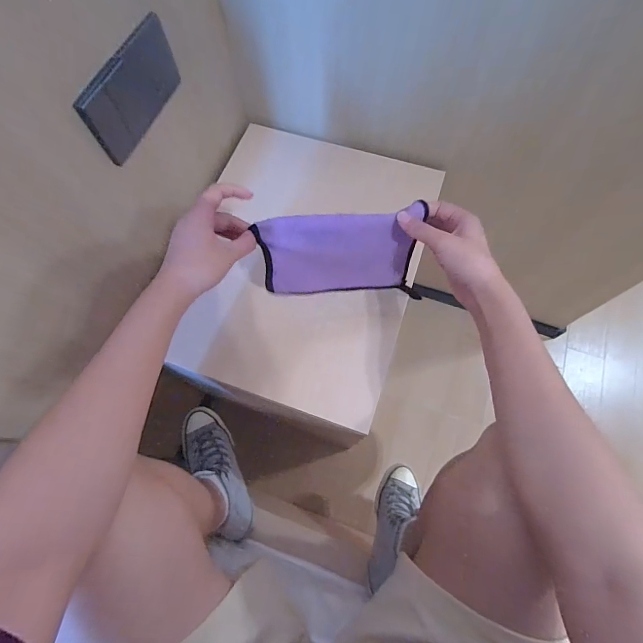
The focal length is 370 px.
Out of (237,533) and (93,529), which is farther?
(237,533)

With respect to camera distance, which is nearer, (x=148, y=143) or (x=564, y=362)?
(x=148, y=143)

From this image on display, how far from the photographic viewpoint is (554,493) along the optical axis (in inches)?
10.83

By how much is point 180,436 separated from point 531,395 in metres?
0.640

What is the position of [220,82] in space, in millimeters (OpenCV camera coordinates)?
(-164, -387, 594)

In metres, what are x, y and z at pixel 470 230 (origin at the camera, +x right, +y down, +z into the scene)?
(0.153, -0.093, 0.375)

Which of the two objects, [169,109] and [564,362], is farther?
[564,362]

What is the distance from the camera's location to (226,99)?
2.045 ft

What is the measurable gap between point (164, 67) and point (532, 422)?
1.949 ft

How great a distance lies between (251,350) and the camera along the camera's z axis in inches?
22.77

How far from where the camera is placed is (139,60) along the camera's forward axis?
0.442 meters

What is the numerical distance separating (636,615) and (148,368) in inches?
14.68

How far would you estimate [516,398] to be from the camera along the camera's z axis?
1.037 ft

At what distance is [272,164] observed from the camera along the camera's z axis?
2.237ft

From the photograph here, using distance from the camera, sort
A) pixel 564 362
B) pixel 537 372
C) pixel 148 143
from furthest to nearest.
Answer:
pixel 564 362 → pixel 148 143 → pixel 537 372

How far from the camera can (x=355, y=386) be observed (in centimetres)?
55.8

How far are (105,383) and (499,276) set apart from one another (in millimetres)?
355

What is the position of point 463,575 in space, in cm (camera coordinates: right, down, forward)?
(13.4, 23.9, 34.6)

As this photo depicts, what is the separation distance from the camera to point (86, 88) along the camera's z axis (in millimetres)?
396

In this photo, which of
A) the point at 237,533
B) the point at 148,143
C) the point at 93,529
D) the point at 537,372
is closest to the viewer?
the point at 93,529

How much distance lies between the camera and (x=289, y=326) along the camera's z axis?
0.596m

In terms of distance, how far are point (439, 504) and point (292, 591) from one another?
0.319m

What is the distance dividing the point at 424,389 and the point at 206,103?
2.903 ft
